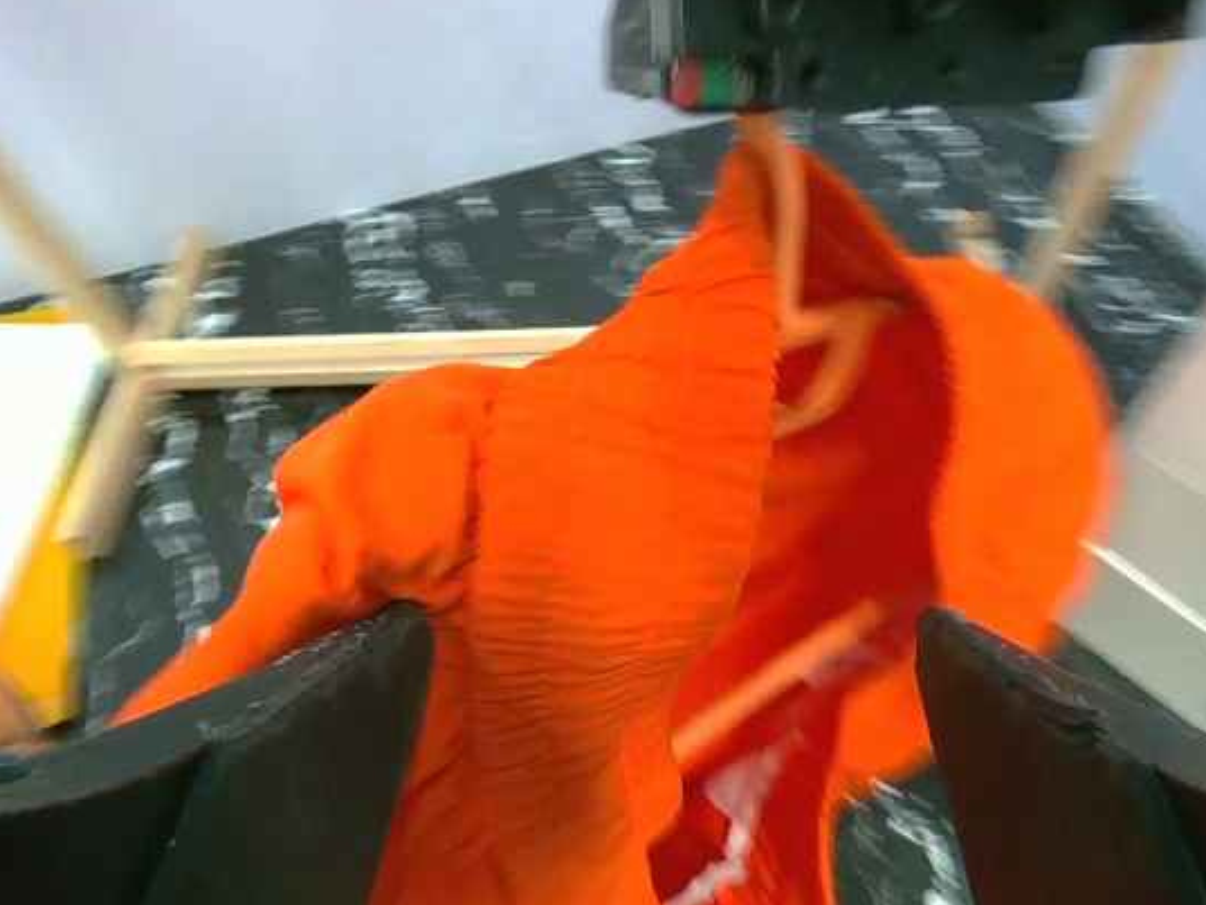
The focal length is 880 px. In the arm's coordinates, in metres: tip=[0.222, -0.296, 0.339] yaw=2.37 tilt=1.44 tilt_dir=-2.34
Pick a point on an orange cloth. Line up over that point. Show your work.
Orange cloth: pixel (600, 528)
Spot straight below the gripper: (670, 633)
Gap right in the picture ≈ -0.011 m
Gap up in the picture ≈ 0.013 m
Picture right, in the arm's axes = (cos(yaw), sin(yaw)) = (cos(2.37), sin(2.37)) = (-0.717, 0.697)
Picture up, in the arm's axes = (-sin(yaw), cos(yaw)) = (-0.697, -0.717)
Move = gap right · picture right + gap up · picture up = -0.011 · (-0.717, 0.697) + 0.013 · (-0.697, -0.717) = (-0.001, -0.017) m
Target = tip + move = (0.222, -0.296) + (-0.001, -0.017) = (0.221, -0.313) m
Length of the move = √((-0.001)² + (-0.017)²) = 0.017 m
Lined up before the move (within 0.02 m)? 0.017 < 0.02, so yes
